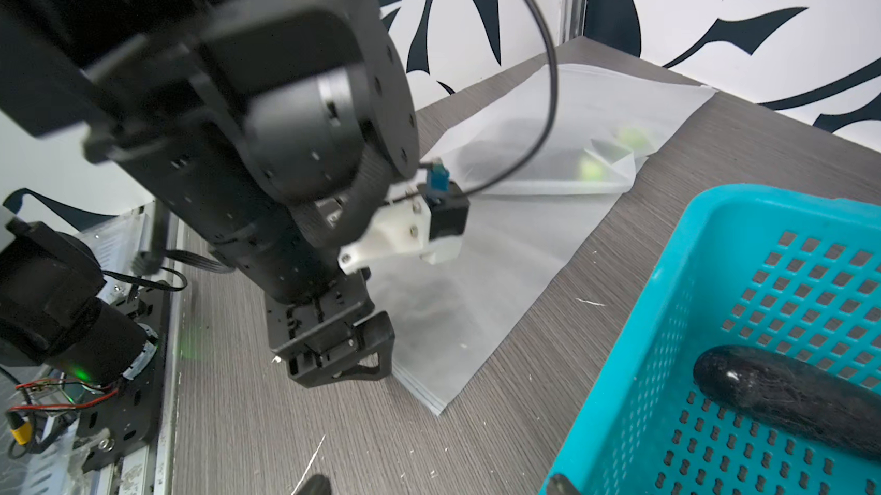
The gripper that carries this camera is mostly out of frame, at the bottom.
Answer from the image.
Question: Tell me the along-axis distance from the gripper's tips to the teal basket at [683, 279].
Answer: 11.2cm.

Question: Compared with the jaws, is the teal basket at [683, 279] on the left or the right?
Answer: Right.

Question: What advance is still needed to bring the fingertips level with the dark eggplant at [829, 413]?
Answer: 8.1cm.

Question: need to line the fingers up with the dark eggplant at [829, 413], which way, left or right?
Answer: Right.

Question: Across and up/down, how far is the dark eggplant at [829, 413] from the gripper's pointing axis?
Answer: Right: 20.7cm; down: 5.2cm.

